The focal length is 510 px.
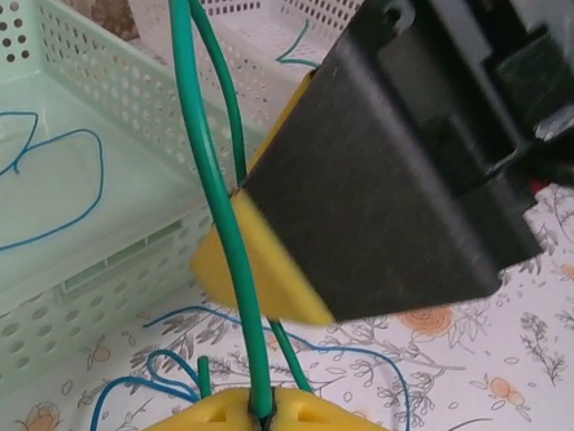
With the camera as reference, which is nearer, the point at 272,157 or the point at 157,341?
the point at 272,157

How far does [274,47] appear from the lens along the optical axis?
61.5cm

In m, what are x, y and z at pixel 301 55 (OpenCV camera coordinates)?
(0.016, -0.190, 0.607)

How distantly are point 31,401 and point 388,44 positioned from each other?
0.830 feet

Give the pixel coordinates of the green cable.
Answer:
[218, 211]

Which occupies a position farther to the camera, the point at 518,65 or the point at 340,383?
the point at 340,383

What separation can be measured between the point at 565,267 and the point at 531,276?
0.034 m

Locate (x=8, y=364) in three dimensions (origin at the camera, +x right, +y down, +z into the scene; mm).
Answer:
(-136, 73, 234)

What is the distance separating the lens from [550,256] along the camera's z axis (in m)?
0.405

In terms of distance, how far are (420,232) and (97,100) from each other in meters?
0.410

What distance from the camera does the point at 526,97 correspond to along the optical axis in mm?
100

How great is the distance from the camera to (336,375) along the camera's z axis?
29.5 centimetres

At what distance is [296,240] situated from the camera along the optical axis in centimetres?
10.4

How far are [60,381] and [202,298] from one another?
97 millimetres

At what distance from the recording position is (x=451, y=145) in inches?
4.05

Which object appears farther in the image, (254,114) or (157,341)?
(254,114)

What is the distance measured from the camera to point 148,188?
389 mm

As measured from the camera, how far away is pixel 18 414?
0.246m
